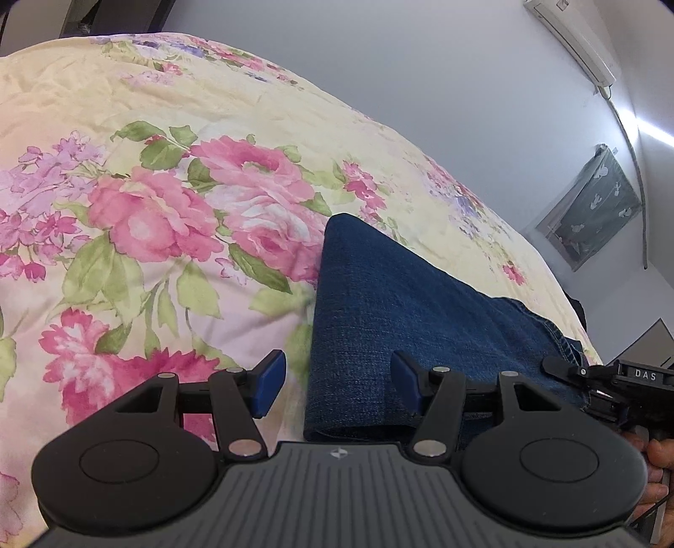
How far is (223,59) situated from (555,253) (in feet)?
9.559

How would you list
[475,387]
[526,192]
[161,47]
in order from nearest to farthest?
[475,387] → [161,47] → [526,192]

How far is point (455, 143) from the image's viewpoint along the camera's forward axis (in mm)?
1876

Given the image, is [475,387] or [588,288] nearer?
[475,387]

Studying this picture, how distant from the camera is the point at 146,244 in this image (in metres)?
0.179

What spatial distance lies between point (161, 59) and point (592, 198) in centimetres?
298.5

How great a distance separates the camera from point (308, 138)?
1.529 feet

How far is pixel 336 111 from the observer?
0.733 metres

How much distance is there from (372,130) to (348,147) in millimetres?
311

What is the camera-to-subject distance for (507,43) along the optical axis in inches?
54.56

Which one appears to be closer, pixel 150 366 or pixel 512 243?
pixel 150 366

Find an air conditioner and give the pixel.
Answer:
(573, 38)

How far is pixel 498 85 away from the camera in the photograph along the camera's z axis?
5.200ft

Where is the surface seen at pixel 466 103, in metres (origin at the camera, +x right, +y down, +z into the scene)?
(0.848, -1.165, 1.693)

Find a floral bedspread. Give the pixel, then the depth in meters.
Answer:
[168, 210], 0.210 meters

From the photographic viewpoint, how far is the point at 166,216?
205 millimetres

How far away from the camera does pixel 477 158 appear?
192.7cm

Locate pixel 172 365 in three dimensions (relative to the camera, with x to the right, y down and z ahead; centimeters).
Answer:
(-8.6, 4.4, 14.4)

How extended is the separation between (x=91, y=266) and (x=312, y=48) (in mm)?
1975
